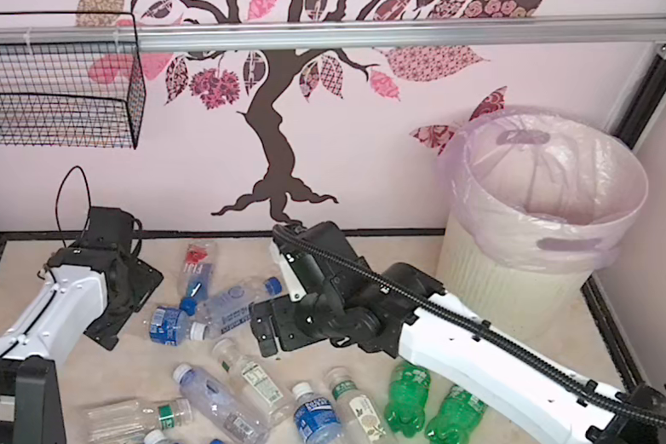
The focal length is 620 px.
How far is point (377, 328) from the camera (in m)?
0.582
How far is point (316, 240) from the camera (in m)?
0.624
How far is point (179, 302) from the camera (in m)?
1.093
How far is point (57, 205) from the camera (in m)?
0.905
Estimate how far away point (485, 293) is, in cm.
99.3
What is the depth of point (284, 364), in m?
1.046
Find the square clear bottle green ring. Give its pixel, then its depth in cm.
(117, 423), 95.3 cm
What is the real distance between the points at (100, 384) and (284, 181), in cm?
51.3
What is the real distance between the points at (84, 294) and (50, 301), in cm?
4.1
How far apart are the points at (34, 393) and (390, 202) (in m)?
0.871
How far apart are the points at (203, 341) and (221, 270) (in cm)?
18.6
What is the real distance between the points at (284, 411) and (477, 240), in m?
0.389
